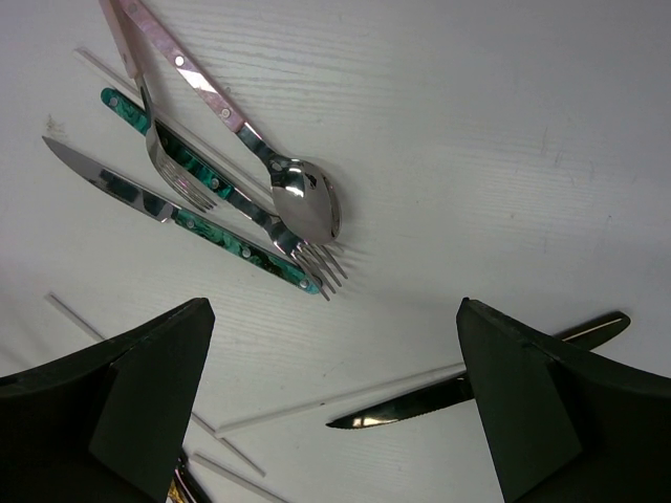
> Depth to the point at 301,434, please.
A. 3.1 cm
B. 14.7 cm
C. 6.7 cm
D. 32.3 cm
D. 32.3 cm
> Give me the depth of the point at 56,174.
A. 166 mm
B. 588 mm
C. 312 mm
C. 312 mm
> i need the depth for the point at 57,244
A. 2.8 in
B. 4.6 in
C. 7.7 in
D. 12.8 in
D. 12.8 in
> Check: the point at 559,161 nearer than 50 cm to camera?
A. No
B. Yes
B. Yes
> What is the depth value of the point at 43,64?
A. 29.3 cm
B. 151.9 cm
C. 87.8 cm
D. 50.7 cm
A. 29.3 cm
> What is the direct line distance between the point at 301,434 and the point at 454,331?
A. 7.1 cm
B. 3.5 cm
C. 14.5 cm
C. 14.5 cm
